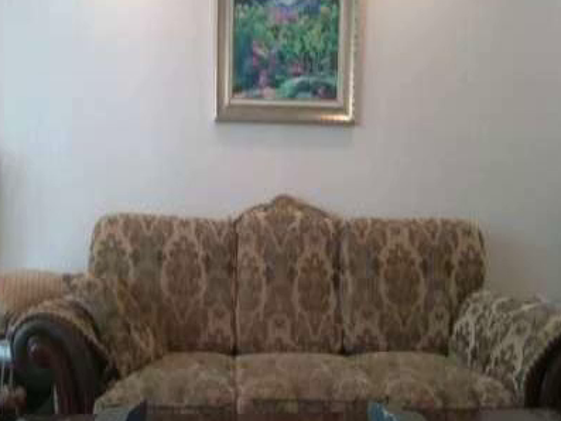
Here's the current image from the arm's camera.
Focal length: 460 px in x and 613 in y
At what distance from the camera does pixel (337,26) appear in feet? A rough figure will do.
9
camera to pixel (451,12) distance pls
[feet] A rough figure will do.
9
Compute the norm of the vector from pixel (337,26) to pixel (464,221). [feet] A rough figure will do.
4
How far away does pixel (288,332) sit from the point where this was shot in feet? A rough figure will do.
8
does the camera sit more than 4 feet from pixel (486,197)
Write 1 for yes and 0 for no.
1
